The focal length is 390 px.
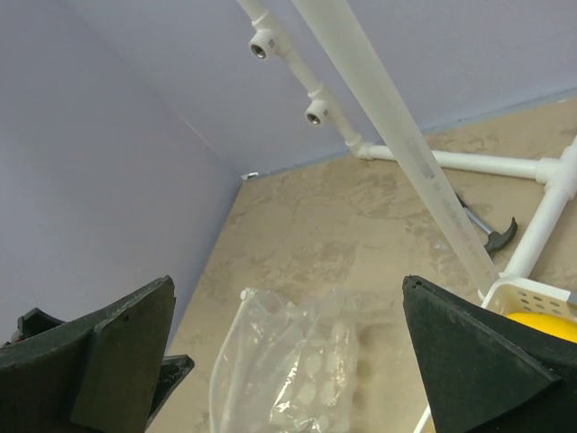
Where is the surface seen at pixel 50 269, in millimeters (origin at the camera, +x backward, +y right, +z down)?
(-684, -416, 93)

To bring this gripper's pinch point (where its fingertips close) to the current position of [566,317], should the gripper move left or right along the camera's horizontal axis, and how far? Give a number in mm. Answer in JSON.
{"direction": "right", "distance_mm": 265}

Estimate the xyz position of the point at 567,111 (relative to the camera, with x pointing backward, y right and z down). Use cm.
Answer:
(-55.9, 40.5, -15.2)

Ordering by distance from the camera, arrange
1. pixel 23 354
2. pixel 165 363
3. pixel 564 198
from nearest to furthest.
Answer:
pixel 23 354, pixel 165 363, pixel 564 198

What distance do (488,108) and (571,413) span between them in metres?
0.700

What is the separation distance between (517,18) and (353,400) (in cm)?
56.4

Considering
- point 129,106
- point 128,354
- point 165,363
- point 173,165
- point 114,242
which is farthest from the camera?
point 173,165

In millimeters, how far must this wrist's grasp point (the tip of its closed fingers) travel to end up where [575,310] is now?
335

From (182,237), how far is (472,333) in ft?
2.799

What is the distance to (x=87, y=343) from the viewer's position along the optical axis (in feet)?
0.283

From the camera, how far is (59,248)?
0.699m

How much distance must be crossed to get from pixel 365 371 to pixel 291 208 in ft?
1.303

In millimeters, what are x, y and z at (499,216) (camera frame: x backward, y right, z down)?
(-525, 286, -1)

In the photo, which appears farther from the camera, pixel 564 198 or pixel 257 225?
pixel 257 225

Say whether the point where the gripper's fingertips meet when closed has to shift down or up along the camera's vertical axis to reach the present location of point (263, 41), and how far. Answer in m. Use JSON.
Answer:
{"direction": "up", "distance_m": 0.293}

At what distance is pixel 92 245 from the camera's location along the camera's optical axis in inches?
29.25

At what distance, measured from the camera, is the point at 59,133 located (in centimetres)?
72.8

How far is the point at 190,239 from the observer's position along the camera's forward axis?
2.992 ft

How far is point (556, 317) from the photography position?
1.214ft

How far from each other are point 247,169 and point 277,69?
1.115 ft

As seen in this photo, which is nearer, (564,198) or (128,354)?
(128,354)

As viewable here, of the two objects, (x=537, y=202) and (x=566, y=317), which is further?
(x=537, y=202)

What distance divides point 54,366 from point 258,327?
0.582 meters

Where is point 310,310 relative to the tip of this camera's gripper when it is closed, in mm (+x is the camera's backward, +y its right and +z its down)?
(-446, 34, 115)

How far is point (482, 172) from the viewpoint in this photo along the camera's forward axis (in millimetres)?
579

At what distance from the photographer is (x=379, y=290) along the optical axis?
0.575 m

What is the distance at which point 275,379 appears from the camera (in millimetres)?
590
